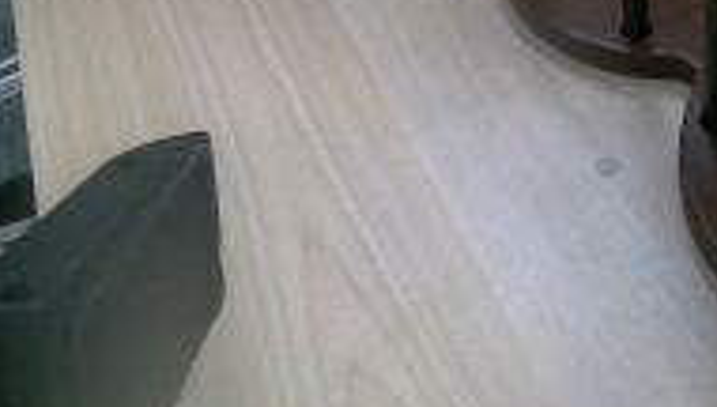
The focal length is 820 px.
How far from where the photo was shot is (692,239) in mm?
189

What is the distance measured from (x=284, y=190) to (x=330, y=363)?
0.181 feet

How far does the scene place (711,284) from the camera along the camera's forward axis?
7.14 inches

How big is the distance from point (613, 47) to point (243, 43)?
12.4 cm

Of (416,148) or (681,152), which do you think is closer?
(681,152)

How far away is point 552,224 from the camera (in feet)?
0.67

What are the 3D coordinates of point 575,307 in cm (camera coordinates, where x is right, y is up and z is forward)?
(5.1, -2.4, 19.0)

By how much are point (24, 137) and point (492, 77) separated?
50.26 inches

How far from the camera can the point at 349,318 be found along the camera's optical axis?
20.8cm

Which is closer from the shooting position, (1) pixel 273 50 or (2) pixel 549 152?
(2) pixel 549 152

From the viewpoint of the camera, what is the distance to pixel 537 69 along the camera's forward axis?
0.758 ft

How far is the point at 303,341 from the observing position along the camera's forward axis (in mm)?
208

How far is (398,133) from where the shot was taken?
0.23 m

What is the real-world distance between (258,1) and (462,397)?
0.16 metres

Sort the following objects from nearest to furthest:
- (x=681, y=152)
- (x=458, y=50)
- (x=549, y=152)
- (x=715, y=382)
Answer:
1. (x=715, y=382)
2. (x=681, y=152)
3. (x=549, y=152)
4. (x=458, y=50)

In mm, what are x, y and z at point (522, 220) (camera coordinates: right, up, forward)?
(42, -4, 206)

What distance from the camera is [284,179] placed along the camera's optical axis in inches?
9.36

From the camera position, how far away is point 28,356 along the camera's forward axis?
0.07m

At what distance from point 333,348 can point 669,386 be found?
0.258 feet

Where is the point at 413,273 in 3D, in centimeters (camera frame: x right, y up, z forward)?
(1.4, -1.7, 20.8)

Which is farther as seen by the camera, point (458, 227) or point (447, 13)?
point (447, 13)

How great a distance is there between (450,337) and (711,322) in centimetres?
6.0

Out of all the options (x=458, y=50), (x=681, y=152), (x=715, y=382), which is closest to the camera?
(x=715, y=382)
